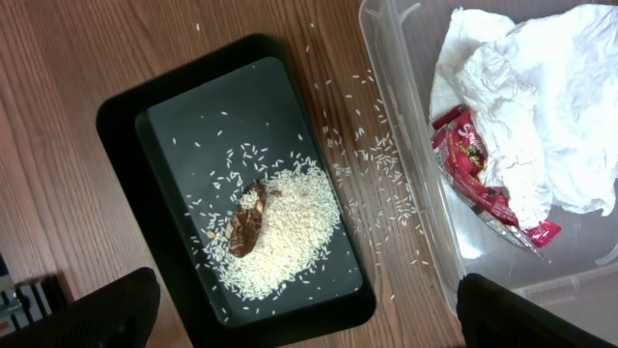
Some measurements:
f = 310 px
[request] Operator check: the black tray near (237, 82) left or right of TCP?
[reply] left
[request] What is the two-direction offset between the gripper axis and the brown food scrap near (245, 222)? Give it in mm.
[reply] left by 60 mm, down by 97 mm
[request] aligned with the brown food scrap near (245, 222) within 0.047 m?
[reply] no
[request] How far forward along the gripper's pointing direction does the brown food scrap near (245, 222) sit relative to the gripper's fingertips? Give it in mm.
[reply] 174 mm
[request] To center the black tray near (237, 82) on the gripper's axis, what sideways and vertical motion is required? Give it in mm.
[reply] left by 69 mm, up by 21 mm
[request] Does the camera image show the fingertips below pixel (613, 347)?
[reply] no
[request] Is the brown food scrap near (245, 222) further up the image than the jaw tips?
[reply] yes
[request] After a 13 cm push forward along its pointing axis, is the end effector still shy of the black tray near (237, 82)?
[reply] yes
